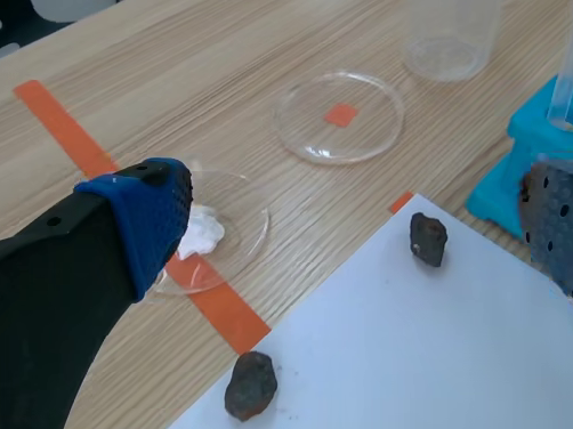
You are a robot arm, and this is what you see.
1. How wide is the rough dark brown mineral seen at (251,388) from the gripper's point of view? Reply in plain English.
The rough dark brown mineral seen at (251,388): about 0.021 m.
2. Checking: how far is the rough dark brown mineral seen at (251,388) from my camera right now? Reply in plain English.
The depth is 0.187 m.
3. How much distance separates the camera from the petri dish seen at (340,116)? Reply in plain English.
0.321 m, roughly.
